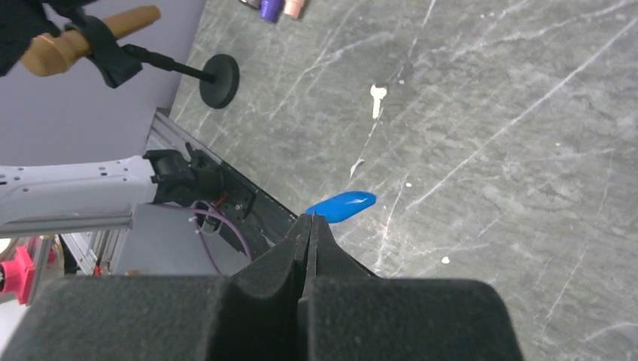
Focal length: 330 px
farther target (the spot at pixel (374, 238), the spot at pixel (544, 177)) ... spot at pixel (374, 238)
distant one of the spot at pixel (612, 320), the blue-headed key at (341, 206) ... spot at pixel (612, 320)
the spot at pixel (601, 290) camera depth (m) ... 0.33
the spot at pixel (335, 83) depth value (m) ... 0.51
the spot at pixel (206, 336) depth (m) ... 0.03
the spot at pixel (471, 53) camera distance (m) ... 0.40
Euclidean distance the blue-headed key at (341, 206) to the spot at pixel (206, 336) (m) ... 0.13
